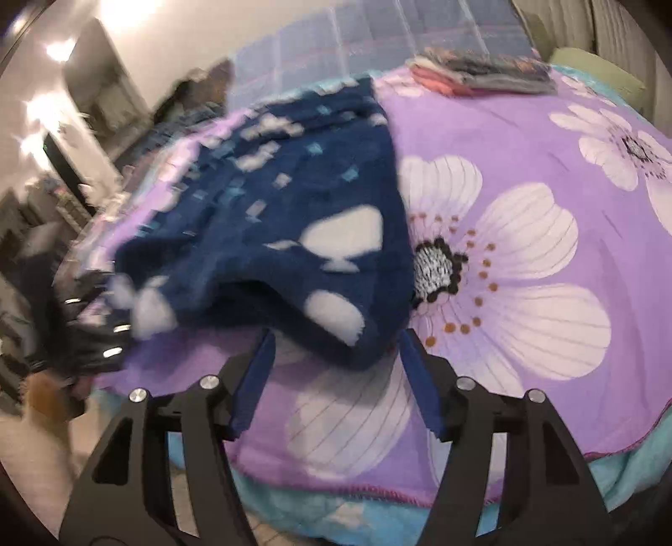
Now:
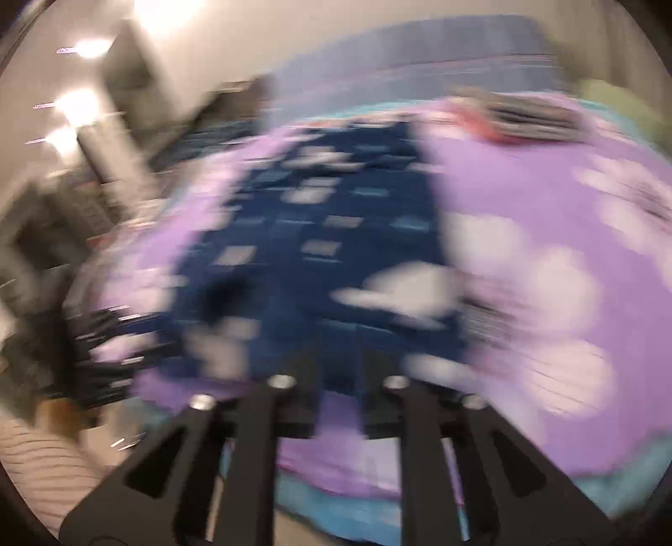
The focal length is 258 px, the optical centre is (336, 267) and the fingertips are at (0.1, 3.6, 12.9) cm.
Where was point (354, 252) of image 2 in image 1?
[295, 207]
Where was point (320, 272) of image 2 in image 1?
[250, 230]
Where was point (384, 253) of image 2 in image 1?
[325, 204]
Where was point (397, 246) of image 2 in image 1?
[339, 196]
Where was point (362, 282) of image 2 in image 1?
[300, 233]
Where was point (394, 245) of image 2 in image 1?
[336, 195]
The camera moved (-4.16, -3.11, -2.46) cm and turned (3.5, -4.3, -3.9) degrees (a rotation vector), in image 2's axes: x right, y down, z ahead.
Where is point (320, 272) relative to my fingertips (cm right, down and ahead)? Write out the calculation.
Match in image 1: (250, 230)
Lens distortion: small
With the camera's turn undone = (250, 230) rotated by (-3.5, 4.3, 3.9) degrees = (274, 242)
Disparity in x = 274 − 320 = -46 px
Pixels from centre = 274 − 336 = -62 px
Depth = (focal length × move right − pixels from centre × move ahead) ÷ disparity = (258 × (-4.16) − (-62) × (-2.46)) ÷ (-46) = (-1073.28 − 152.52) ÷ (-46) = -1225.8 ÷ (-46) = 26.6 cm
Right of the camera = (x − centre x) × depth ÷ focal length = (320 − 336) × 26.6 ÷ 258 = -1.6 cm
Down from the camera = (y − centre y) × depth ÷ focal length = (272 − 267) × 26.6 ÷ 258 = 0.5 cm
Offset = (right, down, depth) − fingertips = (-1.6, 0.5, 26.6) − (0.1, 3.6, 12.9) = (-1.7, -3.1, 13.7) cm
Would the fingertips close on that exact spot? no
